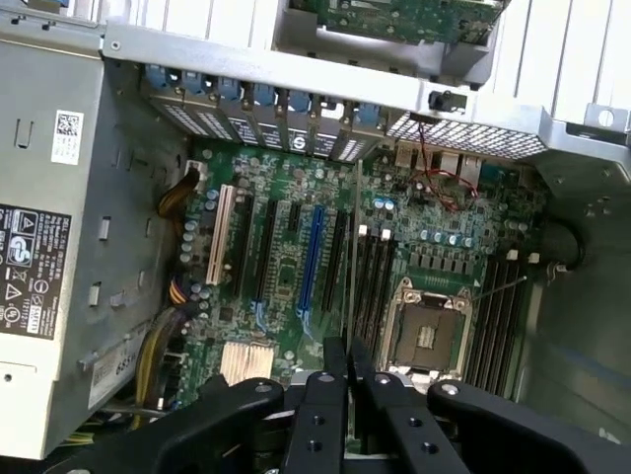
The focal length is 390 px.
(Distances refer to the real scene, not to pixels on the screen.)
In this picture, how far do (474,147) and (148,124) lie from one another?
0.241m

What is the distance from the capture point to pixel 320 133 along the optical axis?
0.263m

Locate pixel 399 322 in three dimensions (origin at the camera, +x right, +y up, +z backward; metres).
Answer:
(0.078, -0.074, -0.355)

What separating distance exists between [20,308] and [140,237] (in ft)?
0.304

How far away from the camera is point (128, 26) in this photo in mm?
188

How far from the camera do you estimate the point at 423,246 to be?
1.159 feet

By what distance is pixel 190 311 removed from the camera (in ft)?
0.930

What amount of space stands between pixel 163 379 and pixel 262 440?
245 mm

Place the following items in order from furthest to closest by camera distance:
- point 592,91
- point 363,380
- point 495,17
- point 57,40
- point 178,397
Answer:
1. point 592,91
2. point 178,397
3. point 495,17
4. point 57,40
5. point 363,380

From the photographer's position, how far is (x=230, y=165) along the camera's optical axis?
34.4 cm

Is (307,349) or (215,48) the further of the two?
(307,349)

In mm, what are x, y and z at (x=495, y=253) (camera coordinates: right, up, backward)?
(167, -11, -357)

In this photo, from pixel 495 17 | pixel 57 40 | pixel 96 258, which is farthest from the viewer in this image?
pixel 495 17

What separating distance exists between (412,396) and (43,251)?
0.626ft

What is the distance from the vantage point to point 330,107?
0.762ft

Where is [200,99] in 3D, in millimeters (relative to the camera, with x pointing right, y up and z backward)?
(-68, 85, -232)

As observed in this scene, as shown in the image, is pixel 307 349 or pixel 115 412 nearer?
pixel 115 412

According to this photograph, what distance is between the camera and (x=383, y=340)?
35.5 cm

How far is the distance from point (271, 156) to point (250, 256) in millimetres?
91

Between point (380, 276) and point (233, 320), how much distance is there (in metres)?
0.139

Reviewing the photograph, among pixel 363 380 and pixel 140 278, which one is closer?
pixel 363 380

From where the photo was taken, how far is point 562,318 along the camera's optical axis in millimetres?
320

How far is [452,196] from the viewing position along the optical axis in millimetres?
354
